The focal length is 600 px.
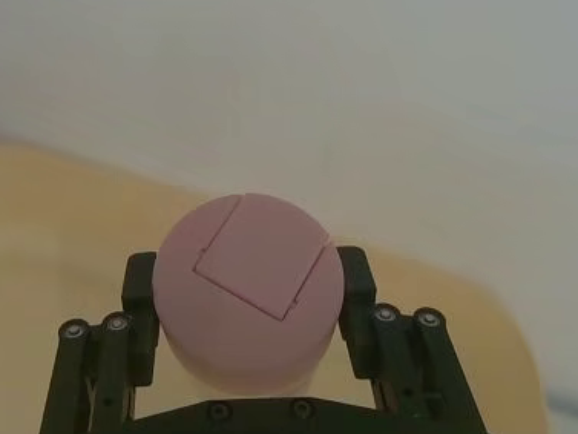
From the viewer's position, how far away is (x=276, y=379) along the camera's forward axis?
0.16m

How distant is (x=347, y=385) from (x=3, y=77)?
26.6cm

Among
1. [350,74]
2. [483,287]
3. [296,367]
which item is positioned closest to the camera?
[296,367]

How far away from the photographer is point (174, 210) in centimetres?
35.8

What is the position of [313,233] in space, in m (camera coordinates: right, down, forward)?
(0.006, 0.004, 0.167)

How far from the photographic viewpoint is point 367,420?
0.383 ft

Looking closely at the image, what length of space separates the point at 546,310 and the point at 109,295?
25.7 cm

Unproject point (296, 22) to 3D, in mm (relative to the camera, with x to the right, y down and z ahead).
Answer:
(3, -86, 260)

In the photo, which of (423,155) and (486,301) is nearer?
(423,155)

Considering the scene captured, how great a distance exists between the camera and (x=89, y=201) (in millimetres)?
362

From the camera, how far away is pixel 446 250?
0.34 metres

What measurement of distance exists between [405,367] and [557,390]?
1.064 feet

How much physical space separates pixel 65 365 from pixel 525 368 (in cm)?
29.2

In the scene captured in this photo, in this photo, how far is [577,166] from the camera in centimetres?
28.2

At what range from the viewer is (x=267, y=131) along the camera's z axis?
12.22 inches

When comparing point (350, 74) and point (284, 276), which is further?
point (350, 74)

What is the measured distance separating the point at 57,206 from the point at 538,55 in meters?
0.28

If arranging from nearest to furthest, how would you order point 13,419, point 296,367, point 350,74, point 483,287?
1. point 296,367
2. point 350,74
3. point 13,419
4. point 483,287

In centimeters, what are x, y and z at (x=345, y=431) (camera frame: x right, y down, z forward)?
(1.0, 3.9, 11.5)

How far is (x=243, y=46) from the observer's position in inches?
10.86

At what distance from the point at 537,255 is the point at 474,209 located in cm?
4.4

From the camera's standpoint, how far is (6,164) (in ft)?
1.12

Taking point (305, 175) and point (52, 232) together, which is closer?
point (305, 175)
